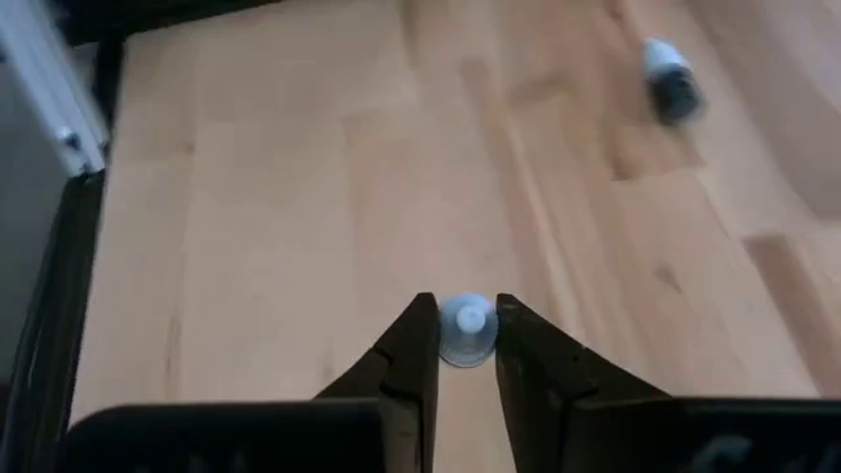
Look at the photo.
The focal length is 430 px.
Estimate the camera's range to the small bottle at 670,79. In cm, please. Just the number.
20.7

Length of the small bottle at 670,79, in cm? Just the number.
4.6

